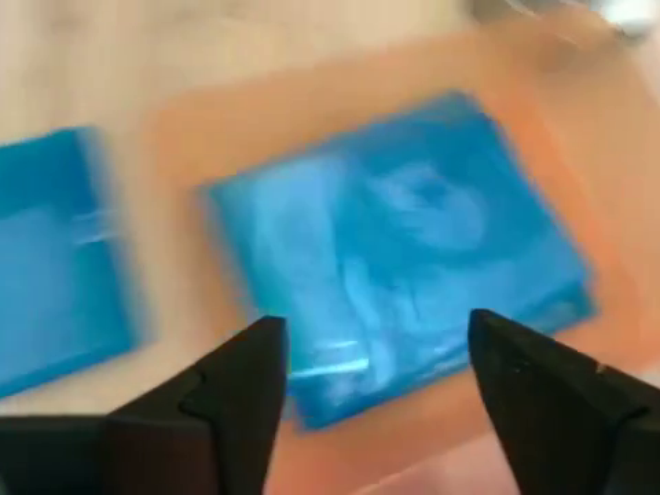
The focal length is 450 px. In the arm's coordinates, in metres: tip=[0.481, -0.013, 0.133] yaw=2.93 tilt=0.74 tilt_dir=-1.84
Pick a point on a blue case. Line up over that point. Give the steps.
Blue case: at (13, 301)
Going straight down, the gripper lands at: (346, 379)
Offset right in the picture ≈ -0.169 m
Offset up in the picture ≈ 0.034 m
Picture right, in the arm's axes = (cos(yaw), sin(yaw)) = (cos(2.93), sin(2.93)) = (-0.978, 0.210)
Picture up, in the arm's axes = (-sin(yaw), cos(yaw)) = (-0.210, -0.978)
Move = offset right × picture right + offset up × picture up = -0.169 × (-0.978, 0.210) + 0.034 × (-0.210, -0.978) = (0.158, -0.069) m
Target = tip + move = (0.481, -0.013) + (0.158, -0.069) = (0.639, -0.082) m
Distance to move = √(0.158² + (-0.069)²) = 0.172 m
Lined up before moving (within 0.02 m)? 0.172 ≥ 0.02, so no
